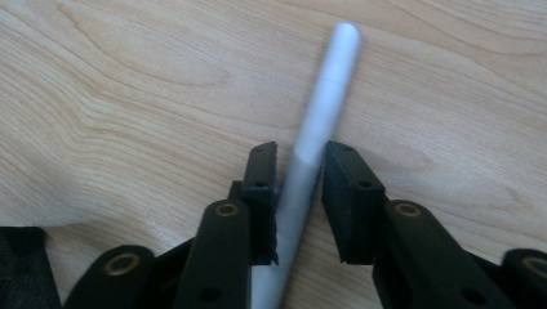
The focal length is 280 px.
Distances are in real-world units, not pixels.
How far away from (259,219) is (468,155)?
0.298 ft

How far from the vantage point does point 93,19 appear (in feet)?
0.449

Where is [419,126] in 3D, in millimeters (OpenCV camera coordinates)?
(60, -11, 115)

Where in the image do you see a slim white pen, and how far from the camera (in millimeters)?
(320, 110), 99 millimeters

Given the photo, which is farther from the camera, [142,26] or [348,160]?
[142,26]

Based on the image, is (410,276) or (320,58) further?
(320,58)

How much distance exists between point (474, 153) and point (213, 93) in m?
0.111

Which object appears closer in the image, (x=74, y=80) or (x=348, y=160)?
(x=348, y=160)

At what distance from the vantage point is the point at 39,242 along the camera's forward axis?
0.112 metres

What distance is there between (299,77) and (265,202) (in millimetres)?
69

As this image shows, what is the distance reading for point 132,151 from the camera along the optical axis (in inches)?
4.73

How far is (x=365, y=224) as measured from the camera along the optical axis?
0.074m

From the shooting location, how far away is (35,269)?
10.8 cm

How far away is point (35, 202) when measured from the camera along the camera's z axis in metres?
0.118

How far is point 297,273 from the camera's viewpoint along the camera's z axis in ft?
0.345

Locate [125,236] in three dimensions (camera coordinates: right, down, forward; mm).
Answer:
(-59, 33, 112)

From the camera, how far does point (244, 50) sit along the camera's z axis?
0.128 meters

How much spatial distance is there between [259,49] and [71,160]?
0.096 meters
